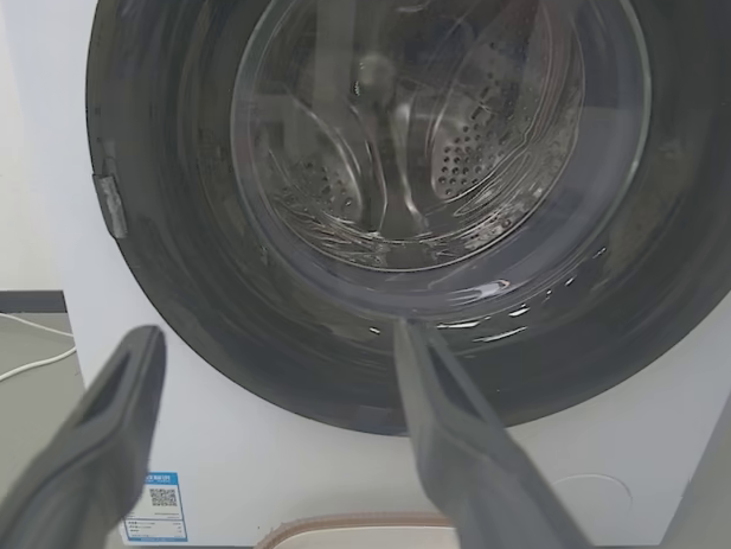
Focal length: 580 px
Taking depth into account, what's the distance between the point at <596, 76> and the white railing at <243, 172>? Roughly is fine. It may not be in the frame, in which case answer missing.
missing

distance camera the small grey catch at <110, 204>
Roughly is fine. It may not be in the frame, in which case answer missing.
16 in

